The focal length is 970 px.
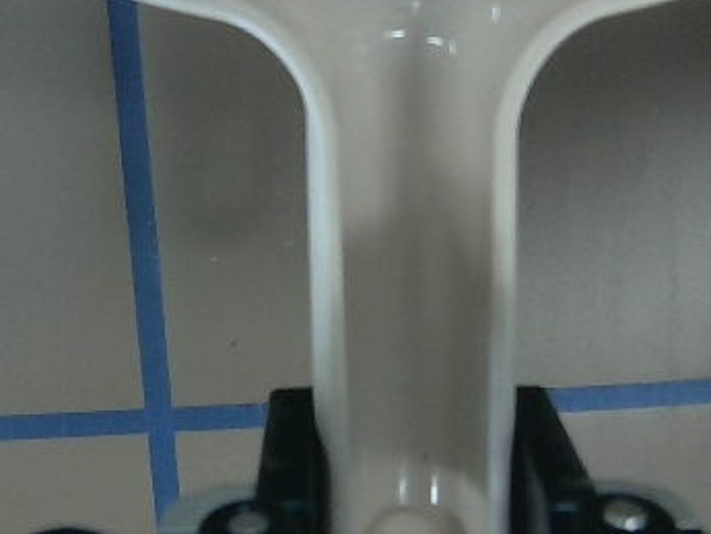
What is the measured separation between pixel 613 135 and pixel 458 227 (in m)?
0.206

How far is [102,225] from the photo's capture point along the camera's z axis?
0.340m

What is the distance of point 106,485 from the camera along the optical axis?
36.8 cm

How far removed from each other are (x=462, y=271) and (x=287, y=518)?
5.2 centimetres

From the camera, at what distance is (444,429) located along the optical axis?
6.10 inches

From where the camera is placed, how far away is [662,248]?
1.149 ft

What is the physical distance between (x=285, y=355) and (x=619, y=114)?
0.147 meters

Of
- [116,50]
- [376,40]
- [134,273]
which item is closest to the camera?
[376,40]

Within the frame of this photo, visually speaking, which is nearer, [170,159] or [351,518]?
[351,518]

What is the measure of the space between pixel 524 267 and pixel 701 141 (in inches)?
3.00

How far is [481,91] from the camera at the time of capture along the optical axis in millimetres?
146

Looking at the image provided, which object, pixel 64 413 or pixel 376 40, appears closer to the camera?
pixel 376 40

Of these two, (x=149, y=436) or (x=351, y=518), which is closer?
(x=351, y=518)

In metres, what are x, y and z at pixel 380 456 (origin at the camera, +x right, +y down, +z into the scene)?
(0.004, 0.030, 0.154)

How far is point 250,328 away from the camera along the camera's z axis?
1.156 feet

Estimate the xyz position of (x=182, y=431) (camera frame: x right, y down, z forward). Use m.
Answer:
(-0.064, 0.061, 0.363)

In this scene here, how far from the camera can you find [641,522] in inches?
4.36

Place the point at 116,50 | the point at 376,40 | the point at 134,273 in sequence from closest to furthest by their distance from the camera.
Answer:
the point at 376,40, the point at 116,50, the point at 134,273

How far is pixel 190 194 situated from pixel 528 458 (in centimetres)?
22.4

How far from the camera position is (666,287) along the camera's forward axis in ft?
1.163

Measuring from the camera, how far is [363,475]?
0.153m

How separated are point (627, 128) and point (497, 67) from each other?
207 millimetres

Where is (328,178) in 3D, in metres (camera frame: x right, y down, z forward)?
(-0.004, -0.014, 0.149)
